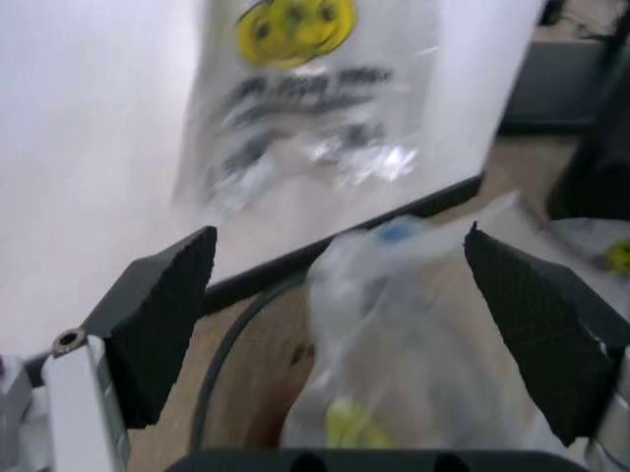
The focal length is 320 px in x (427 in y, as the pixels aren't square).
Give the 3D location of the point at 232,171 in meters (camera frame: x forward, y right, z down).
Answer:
(0.420, -0.107, -0.065)

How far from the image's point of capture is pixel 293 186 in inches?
20.35

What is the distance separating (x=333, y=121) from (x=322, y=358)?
0.839 feet

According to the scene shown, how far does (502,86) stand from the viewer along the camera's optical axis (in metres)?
0.641

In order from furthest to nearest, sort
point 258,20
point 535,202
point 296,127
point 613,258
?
point 535,202 → point 613,258 → point 296,127 → point 258,20

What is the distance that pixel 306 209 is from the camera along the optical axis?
56.6cm

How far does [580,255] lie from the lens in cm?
63.5

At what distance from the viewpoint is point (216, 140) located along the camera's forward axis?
1.250 ft

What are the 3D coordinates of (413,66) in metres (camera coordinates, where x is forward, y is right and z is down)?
(0.416, 0.129, -0.168)

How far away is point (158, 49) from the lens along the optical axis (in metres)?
0.341

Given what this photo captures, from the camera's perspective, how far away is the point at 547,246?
68.7cm

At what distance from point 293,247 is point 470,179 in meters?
0.461

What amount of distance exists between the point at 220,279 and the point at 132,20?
0.323 metres

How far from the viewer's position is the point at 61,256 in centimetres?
40.7

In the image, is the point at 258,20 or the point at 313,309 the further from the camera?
the point at 258,20

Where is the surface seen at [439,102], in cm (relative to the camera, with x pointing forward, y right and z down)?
(58.3, 22.8, -18.5)

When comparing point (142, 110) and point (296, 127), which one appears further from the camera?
point (296, 127)

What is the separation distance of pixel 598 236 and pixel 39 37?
2.882 feet

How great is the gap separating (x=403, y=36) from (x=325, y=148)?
0.486 ft

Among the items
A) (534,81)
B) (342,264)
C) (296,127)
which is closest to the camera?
(342,264)

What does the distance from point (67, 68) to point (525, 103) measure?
1.118 metres

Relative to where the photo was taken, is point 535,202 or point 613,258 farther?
point 535,202

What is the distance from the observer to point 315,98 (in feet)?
1.389
